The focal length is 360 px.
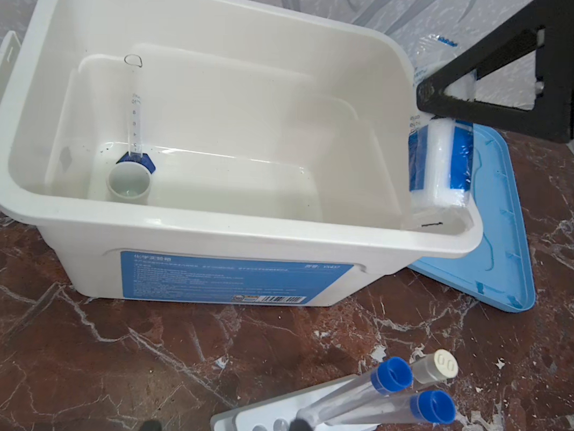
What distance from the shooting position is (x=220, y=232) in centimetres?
20.2

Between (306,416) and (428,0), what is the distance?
549 mm

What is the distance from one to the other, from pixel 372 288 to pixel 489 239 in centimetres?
21.8

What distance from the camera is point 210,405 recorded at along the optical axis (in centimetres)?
30.8

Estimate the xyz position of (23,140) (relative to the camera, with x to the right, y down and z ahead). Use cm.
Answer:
(-15.7, -4.2, 19.3)

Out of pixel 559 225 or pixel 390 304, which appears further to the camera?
pixel 559 225

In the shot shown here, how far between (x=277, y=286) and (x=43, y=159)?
206 mm

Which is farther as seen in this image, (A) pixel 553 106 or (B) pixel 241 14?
(B) pixel 241 14

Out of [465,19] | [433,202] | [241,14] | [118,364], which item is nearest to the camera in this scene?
[433,202]

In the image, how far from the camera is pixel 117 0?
30.1 centimetres

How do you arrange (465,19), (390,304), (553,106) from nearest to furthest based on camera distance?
1. (553,106)
2. (390,304)
3. (465,19)

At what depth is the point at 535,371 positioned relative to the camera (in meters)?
0.474

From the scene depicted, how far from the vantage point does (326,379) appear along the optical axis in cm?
36.5

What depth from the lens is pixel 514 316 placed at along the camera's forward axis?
0.508 meters

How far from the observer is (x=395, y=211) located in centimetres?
35.4

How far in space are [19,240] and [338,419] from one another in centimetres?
32.2

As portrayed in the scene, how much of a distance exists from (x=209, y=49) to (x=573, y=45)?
0.274m

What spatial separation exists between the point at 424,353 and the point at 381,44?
0.310m

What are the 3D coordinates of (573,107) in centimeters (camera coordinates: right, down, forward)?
(12.7, -4.5, 19.1)

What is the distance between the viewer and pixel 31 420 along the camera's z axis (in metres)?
0.249

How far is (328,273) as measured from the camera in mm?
305

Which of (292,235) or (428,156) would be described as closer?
(292,235)

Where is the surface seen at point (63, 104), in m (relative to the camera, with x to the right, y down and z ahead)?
(-0.181, -0.084, 0.270)
